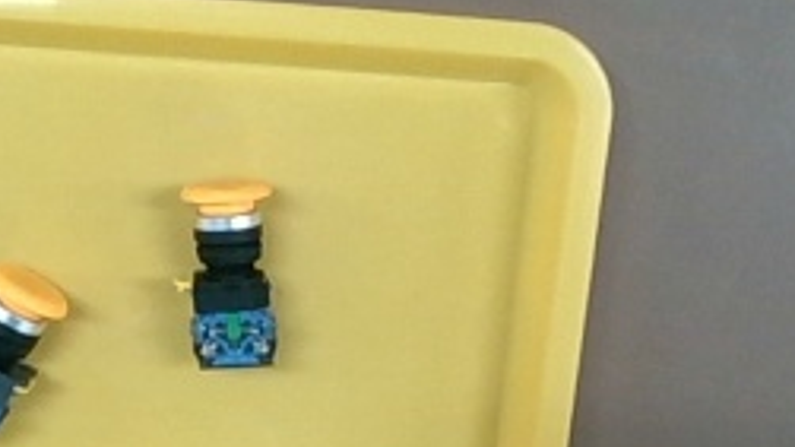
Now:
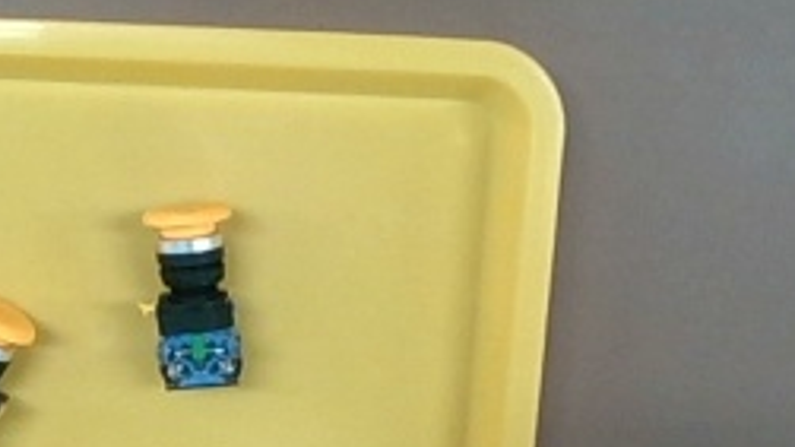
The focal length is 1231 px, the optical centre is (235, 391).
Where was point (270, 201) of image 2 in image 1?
[311, 180]
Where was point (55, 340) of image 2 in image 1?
[87, 315]
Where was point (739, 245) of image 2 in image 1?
[781, 240]
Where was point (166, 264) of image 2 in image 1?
[203, 241]
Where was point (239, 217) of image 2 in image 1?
[278, 195]
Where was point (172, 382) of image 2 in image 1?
[206, 360]
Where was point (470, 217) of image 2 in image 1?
[511, 203]
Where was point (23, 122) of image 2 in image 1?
[62, 92]
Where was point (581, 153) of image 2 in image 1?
[625, 142]
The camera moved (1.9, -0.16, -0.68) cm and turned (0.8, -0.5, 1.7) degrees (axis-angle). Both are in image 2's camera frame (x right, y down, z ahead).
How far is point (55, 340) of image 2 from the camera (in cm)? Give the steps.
Match in image 1: (87, 315)
Lens distortion: small
Corrected for the turn = (87, 315) rotated by (-0.8, 0.5, -1.7) degrees = (96, 337)
Shift in x = 96 - 55 = 41 px
Pixels from centre = 96 - 235 = -139 px
Depth = (focal length * move right - pixels from centre * move ahead) / shift = (1231 * 1.9 - (-139) * (-0.68)) / 41 = (2338.9 - 94.52) / 41 = 2244.38 / 41 = 54.7 cm
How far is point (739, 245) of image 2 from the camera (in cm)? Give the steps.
Match in image 1: (781, 240)
Lens distortion: small
Corrected for the turn = (781, 240) rotated by (-0.8, 0.5, -1.7) degrees = (788, 241)
Shift in x = 788 - 739 = 49 px
Pixels from centre = 788 - 235 = 553 px
Depth = (focal length * move right - pixels from centre * move ahead) / shift = (1231 * 1.9 - 553 * (-0.68)) / 49 = (2338.9 - (-376.04)) / 49 = 2714.94 / 49 = 55.4 cm
